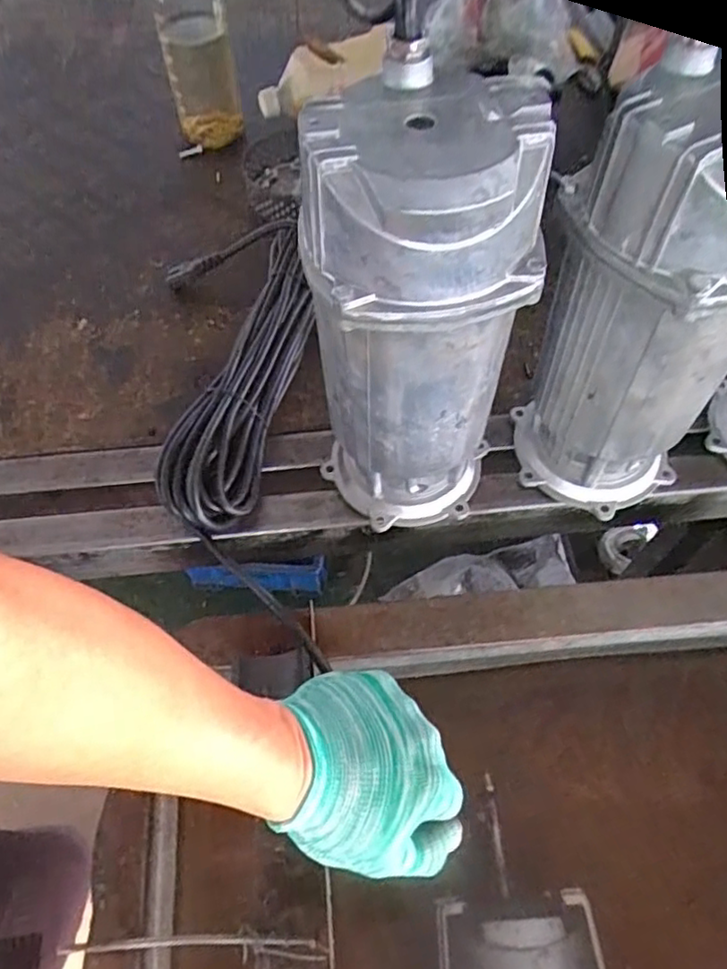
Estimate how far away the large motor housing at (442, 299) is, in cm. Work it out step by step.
Endpoints: (436, 73), (449, 516)
Real span ≈ 29.7 cm
Apparent span = √((449 - 436)² + (516 - 73)²) = 443 px
Focal length ≈ 630 px
Distance = focal length · real span / apparent span = 630 · 29.7 / 443 = 42.2 cm
